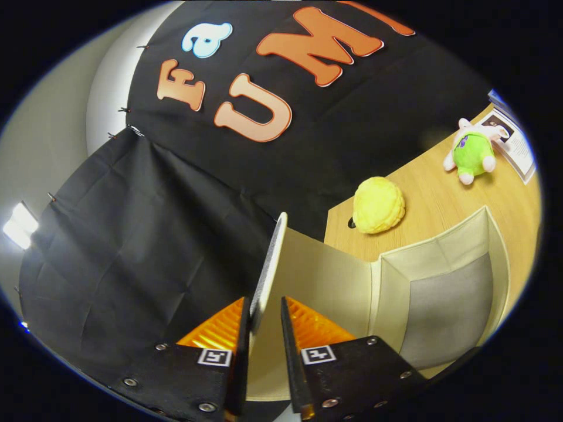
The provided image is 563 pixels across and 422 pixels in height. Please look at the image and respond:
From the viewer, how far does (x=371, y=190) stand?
486mm

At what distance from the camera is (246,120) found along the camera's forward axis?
2.307ft

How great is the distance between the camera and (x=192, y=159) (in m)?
0.966

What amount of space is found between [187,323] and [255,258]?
47.8cm

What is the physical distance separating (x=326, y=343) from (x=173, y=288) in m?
0.815

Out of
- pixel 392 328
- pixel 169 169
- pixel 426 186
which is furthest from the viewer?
pixel 169 169

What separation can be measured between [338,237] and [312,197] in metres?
0.301

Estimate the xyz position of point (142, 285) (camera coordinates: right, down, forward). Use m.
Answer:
(-0.595, 0.366, 0.610)

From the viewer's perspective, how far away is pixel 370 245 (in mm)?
523

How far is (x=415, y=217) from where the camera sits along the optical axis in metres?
0.420

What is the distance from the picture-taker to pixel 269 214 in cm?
103.2

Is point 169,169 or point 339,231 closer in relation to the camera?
point 339,231

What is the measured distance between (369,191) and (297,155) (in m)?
0.389

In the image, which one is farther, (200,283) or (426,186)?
(200,283)

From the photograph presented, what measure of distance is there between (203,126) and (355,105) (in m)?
0.669

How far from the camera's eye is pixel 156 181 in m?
0.814

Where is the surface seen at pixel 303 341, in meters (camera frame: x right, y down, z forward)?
(0.013, 0.076, 0.076)

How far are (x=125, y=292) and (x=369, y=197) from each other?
3.340 ft

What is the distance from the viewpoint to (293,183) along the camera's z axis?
89.6cm

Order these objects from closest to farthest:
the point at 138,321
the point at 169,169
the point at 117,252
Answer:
the point at 138,321, the point at 117,252, the point at 169,169

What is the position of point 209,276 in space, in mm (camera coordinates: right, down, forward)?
(-305, 326, 742)

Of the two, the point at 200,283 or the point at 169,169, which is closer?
the point at 200,283

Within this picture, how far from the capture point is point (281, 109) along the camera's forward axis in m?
0.626
